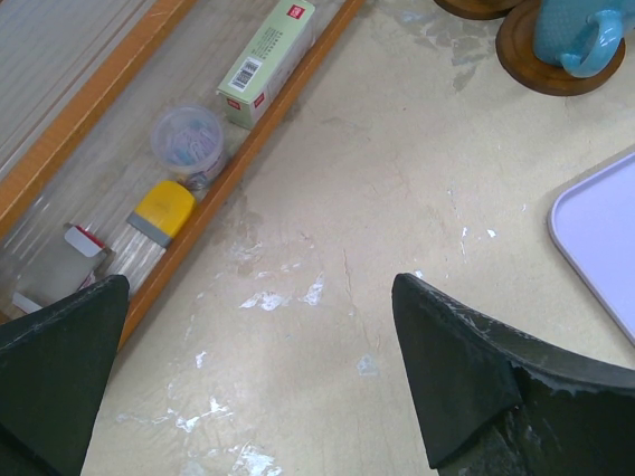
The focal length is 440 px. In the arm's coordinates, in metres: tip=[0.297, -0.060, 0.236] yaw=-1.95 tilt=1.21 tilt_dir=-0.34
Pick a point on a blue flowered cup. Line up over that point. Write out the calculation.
Blue flowered cup: pixel (586, 17)
Spot straight below the gripper: (303, 342)
Gap right in the picture ≈ 0.228 m
Gap up in the picture ≈ 0.225 m
Picture right, in the arm's axes = (cos(yaw), sin(yaw)) = (cos(-1.95), sin(-1.95)) = (-0.370, -0.929)
Picture up, in the arm's axes = (-sin(yaw), cos(yaw)) = (0.929, -0.370)
Move = gap right × picture right + gap up × picture up = 0.228 × (-0.370, -0.929) + 0.225 × (0.929, -0.370) = (0.125, -0.295) m
Goal = tip + move = (0.297, -0.060) + (0.125, -0.295) = (0.422, -0.355) m
Distance to move = √(0.125² + (-0.295)²) = 0.320 m
Lined up already (within 0.02 m)? 0.320 ≥ 0.02, so no
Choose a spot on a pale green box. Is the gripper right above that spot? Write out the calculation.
Pale green box: pixel (283, 39)
Spot straight below the gripper: (303, 342)
Gap right in the picture ≈ -0.006 m
Gap up in the picture ≈ 0.247 m
Picture right, in the arm's axes = (cos(yaw), sin(yaw)) = (cos(-1.95), sin(-1.95)) = (-0.370, -0.929)
Picture up, in the arm's axes = (-sin(yaw), cos(yaw)) = (0.929, -0.370)
Move = gap right × picture right + gap up × picture up = -0.006 × (-0.370, -0.929) + 0.247 × (0.929, -0.370) = (0.232, -0.086) m
Goal = tip + move = (0.297, -0.060) + (0.232, -0.086) = (0.529, -0.146) m
Distance to move = √(0.232² + (-0.086)²) = 0.247 m
Lined up (within 0.02 m)? 0.247 ≥ 0.02, so no
